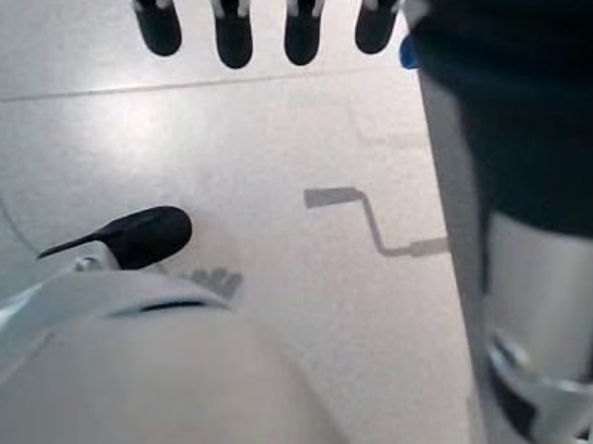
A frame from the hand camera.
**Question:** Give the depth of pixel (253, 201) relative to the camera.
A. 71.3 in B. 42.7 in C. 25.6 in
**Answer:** C

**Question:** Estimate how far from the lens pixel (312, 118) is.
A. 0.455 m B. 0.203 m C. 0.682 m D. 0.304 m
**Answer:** C

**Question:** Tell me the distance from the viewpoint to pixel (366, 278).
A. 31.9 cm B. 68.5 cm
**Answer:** B

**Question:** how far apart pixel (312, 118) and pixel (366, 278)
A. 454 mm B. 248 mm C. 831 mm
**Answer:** B

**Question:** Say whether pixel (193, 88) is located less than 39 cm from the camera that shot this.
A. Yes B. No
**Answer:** B

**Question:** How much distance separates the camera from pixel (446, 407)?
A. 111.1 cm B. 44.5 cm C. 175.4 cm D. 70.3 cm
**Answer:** D

